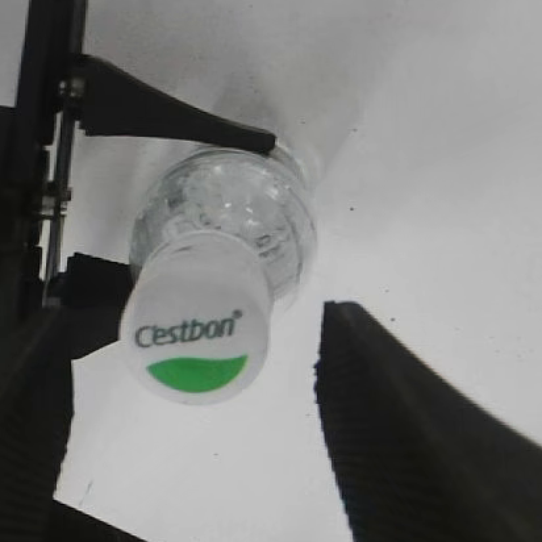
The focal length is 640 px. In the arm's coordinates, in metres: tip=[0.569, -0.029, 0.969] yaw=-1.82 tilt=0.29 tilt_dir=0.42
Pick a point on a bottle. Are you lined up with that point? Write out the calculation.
Bottle: pixel (224, 238)
Going straight down, the gripper lands at: (205, 332)
Offset right in the picture ≈ 0.001 m
Offset up in the picture ≈ 0.015 m
Picture right, in the arm's axes = (cos(yaw), sin(yaw)) = (cos(-1.82), sin(-1.82)) = (-0.247, -0.969)
Picture up, in the arm's axes = (-sin(yaw), cos(yaw)) = (0.969, -0.247)
Move = offset right · picture right + offset up · picture up = 0.001 · (-0.247, -0.969) + 0.015 · (0.969, -0.247) = (0.014, -0.005) m
New position = tip + move = (0.569, -0.029) + (0.014, -0.005) = (0.583, -0.034) m
Length of the move = √(0.014² + (-0.005)²) = 0.015 m
Lined up (within 0.02 m)? 0.015 < 0.02, so yes
